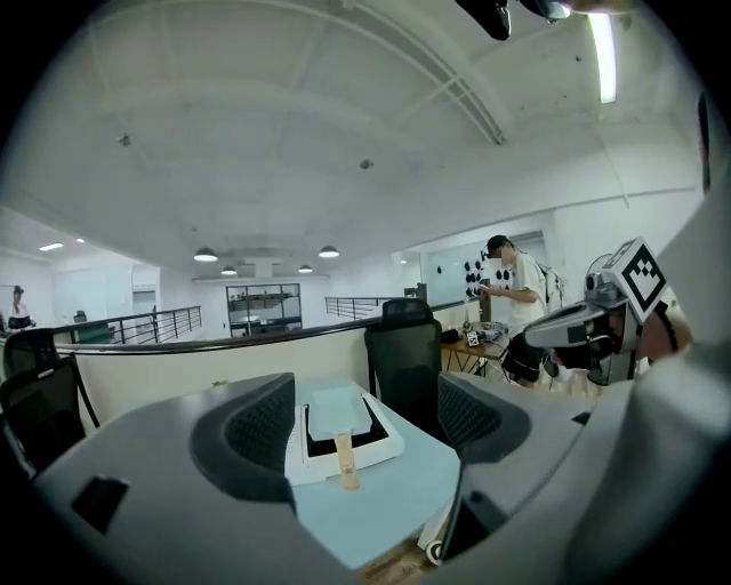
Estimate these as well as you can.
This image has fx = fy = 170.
measured distance the surface at [315, 239] to the surface at [438, 280]: 4.37 metres.
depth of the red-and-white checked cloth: Not in frame.
depth order the surface at [423, 313] vs the surface at [270, 306] - farther: The surface at [270, 306].
